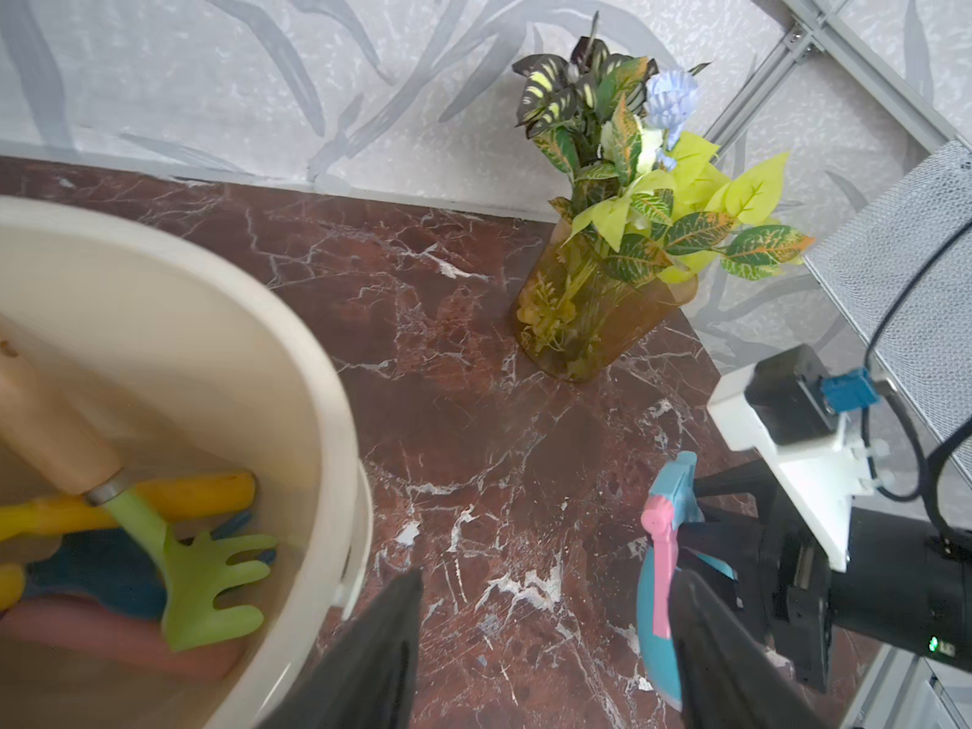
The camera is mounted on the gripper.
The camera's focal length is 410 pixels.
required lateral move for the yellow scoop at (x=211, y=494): left
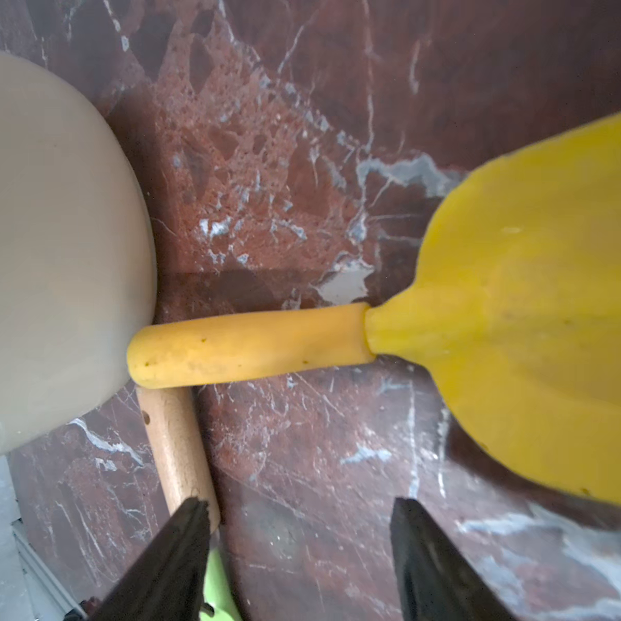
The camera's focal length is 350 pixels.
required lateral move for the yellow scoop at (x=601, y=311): right
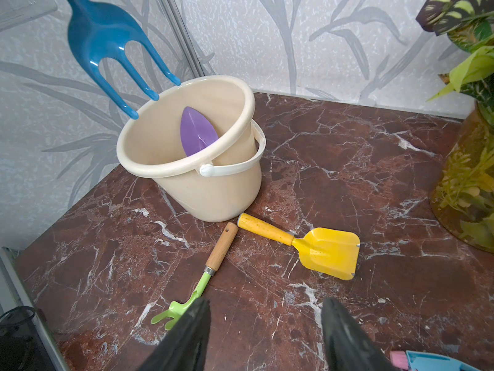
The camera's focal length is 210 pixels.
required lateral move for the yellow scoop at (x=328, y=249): right
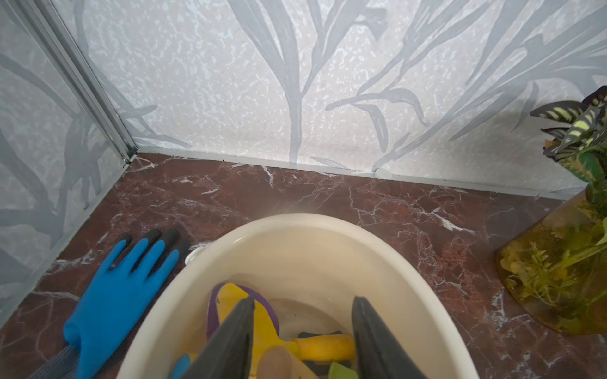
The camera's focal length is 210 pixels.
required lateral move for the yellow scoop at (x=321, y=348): right
